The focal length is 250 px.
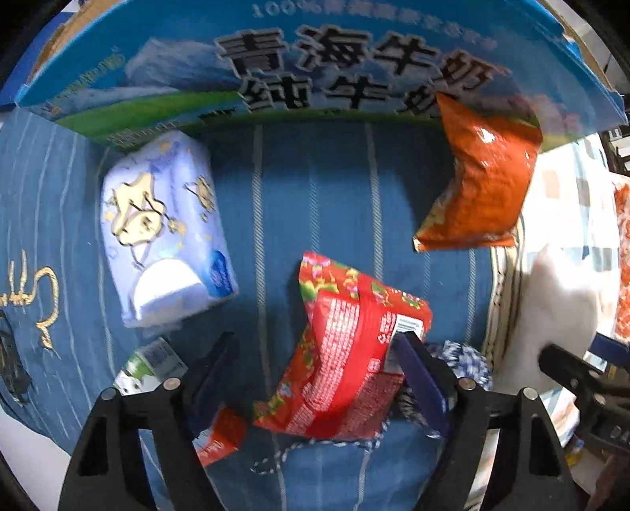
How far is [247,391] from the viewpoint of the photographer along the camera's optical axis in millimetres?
107

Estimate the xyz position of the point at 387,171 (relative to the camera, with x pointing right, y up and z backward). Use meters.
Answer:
(0.035, 0.040, -0.108)

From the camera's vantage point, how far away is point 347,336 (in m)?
0.09

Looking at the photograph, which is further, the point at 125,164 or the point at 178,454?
the point at 125,164

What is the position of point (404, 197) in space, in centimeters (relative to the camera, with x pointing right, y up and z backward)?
(4.2, 2.8, -10.8)

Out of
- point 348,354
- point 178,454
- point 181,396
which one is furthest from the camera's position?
point 348,354

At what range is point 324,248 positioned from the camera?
0.11 meters

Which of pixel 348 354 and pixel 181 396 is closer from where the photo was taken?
pixel 181 396

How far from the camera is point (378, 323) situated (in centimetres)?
9.6

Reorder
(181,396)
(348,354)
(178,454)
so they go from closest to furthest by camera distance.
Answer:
1. (178,454)
2. (181,396)
3. (348,354)

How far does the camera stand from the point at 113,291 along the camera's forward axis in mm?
104

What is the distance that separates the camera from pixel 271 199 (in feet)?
0.35

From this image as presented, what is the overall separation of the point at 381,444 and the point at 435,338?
76mm

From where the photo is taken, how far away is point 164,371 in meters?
0.10

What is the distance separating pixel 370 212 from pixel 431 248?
36 mm

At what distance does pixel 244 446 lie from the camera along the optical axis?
10.8cm

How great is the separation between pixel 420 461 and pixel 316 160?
201 mm

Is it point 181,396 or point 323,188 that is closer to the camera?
point 181,396

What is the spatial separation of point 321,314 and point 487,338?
103mm

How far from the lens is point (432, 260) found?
0.359 ft

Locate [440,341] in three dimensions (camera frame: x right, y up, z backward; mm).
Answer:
(66, -44, -110)

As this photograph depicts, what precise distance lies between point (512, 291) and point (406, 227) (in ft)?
0.27
